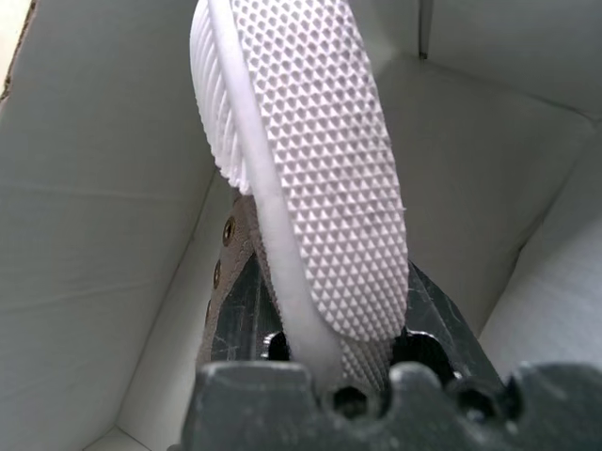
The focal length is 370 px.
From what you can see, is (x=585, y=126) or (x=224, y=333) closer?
(x=224, y=333)

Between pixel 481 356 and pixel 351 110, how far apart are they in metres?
0.047

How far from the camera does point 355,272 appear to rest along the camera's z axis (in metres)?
0.062

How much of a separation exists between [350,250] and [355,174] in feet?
0.042

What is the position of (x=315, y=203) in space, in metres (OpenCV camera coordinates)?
(0.003, -0.003, 0.062)

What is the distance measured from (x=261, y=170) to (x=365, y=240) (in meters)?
0.021

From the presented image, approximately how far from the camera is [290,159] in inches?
2.44

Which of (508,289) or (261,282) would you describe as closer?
(261,282)

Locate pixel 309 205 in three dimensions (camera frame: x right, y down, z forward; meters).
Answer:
(0.002, -0.003, 0.062)

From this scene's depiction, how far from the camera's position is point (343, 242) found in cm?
6.2

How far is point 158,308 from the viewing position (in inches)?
9.71

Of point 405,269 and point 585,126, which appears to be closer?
point 405,269

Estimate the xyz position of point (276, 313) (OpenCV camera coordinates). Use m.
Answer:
(-0.004, 0.016, 0.066)

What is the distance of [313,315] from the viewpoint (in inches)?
2.40

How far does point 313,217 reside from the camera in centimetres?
6.2

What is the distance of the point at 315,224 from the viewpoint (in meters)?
0.062

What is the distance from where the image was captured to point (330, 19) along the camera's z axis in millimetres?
62

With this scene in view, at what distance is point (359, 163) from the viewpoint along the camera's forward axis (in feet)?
0.204

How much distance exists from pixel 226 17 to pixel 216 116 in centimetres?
1.7

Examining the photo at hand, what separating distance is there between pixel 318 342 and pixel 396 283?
0.017m
